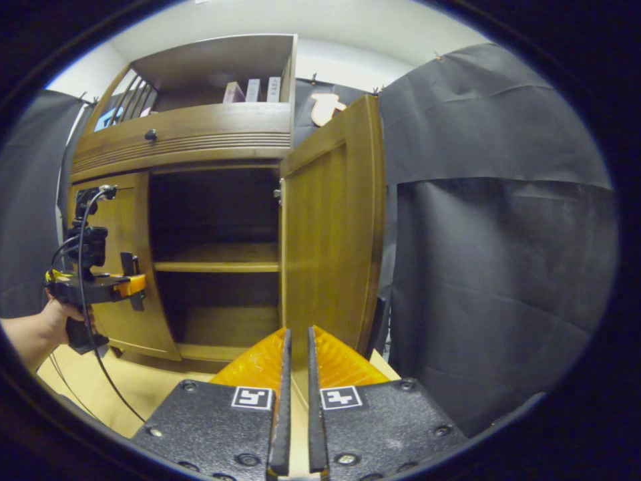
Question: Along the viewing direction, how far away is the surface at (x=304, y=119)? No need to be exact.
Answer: Around 36 inches

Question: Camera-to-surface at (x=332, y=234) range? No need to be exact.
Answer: Around 7 inches

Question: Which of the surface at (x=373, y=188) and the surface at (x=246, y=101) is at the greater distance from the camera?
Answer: The surface at (x=246, y=101)

